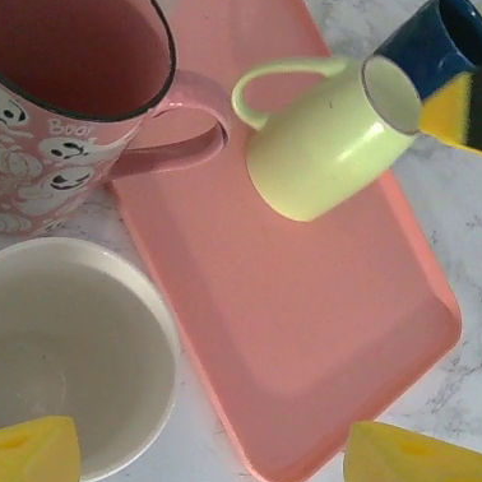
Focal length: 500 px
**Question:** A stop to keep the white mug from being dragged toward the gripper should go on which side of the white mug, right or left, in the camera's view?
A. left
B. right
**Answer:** B

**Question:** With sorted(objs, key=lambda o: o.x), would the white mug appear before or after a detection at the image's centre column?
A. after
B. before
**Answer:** B

